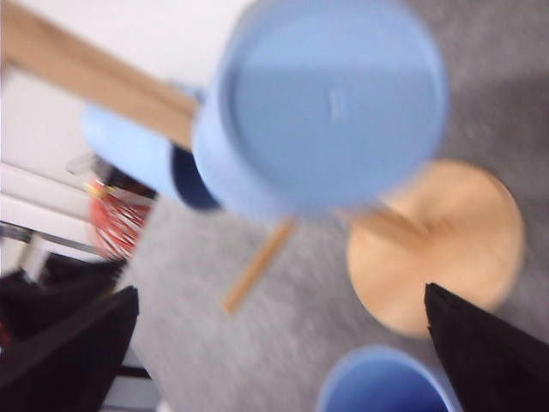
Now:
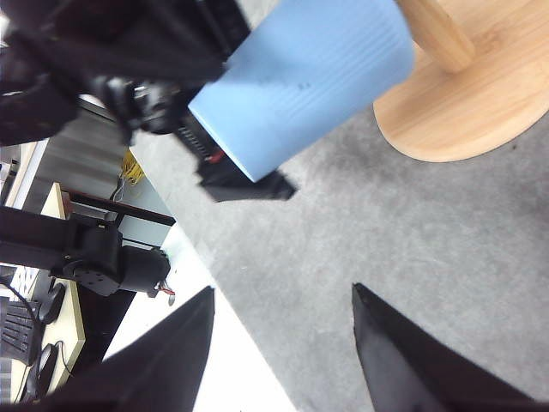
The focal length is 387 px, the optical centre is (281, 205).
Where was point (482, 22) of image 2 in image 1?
[431, 209]
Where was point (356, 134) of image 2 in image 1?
[339, 305]
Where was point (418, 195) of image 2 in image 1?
hidden
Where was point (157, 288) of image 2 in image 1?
out of view
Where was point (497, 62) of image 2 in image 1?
[452, 245]
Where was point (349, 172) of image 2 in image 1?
[339, 345]
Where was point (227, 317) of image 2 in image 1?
out of view
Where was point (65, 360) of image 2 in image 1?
out of view
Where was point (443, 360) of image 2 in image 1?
on the gripper
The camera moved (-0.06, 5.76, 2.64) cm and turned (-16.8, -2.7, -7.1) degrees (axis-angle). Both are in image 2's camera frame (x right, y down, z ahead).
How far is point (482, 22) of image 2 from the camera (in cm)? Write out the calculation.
In image 1: (431, 209)
Lens distortion: small
Corrected for the turn = (431, 209) rotated by (16.8, 2.7, 7.1) degrees = (464, 113)
Shift in y = 113 - 22 = 91 px
Pixels from centre = 113 - 205 = -92 px
Depth = (focal length * move down - pixels from centre * move ahead) / shift = (387 * 5.76 - (-92) * 2.64) / 91 = (2229.12 - (-242.88)) / 91 = 2472 / 91 = 27.2 cm
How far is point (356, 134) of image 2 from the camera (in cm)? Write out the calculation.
In image 1: (339, 305)
Lens distortion: small
Corrected for the turn = (339, 305) rotated by (16.8, 2.7, 7.1) degrees = (350, 197)
Shift in y = 197 - 134 = 63 px
Pixels from centre = 197 - 205 = -8 px
Depth = (focal length * move down - pixels from centre * move ahead) / shift = (387 * 5.76 - (-8) * 2.64) / 63 = (2229.12 - (-21.12)) / 63 = 2250.24 / 63 = 35.7 cm
